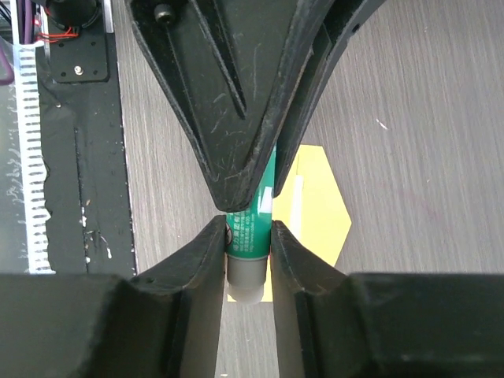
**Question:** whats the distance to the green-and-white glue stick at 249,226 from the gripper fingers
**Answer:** Around 0.02 m to the green-and-white glue stick at 249,226.

